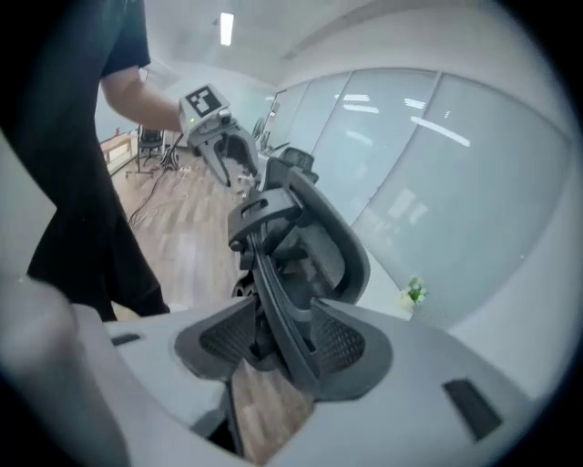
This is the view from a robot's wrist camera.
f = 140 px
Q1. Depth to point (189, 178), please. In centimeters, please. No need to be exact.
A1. Roughly 199cm

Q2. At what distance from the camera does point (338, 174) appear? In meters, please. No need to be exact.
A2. Roughly 1.44m

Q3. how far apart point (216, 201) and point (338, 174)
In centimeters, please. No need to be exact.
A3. Roughly 171cm

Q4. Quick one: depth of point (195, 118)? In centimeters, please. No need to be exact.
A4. Roughly 18cm

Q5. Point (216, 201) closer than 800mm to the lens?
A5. No

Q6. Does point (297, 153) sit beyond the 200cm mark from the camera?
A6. No

